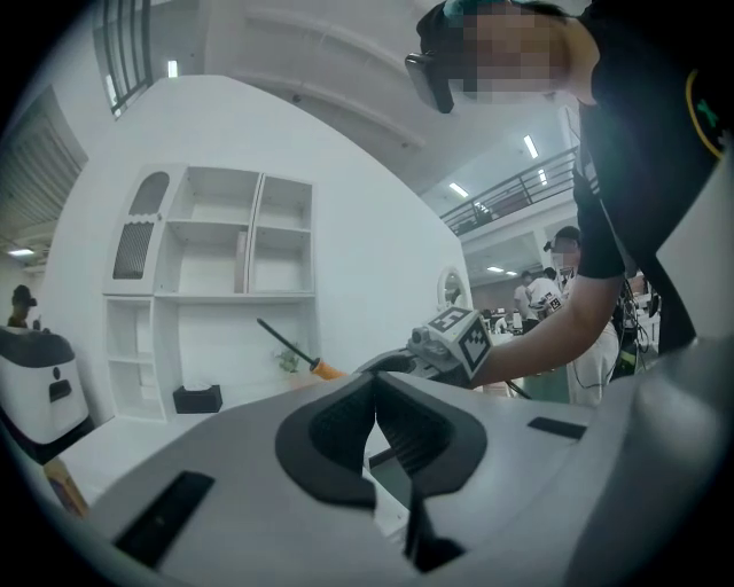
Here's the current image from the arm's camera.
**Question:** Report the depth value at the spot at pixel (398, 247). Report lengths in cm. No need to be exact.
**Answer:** About 163 cm.

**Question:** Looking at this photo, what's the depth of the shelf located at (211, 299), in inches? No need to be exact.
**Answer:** About 22 in.

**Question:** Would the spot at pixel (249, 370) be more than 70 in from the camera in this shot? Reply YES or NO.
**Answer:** NO.

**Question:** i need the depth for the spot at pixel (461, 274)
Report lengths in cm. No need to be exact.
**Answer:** About 232 cm.

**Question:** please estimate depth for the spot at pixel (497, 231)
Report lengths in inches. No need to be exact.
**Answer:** About 127 in.

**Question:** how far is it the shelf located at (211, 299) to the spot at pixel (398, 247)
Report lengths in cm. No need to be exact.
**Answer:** About 148 cm.

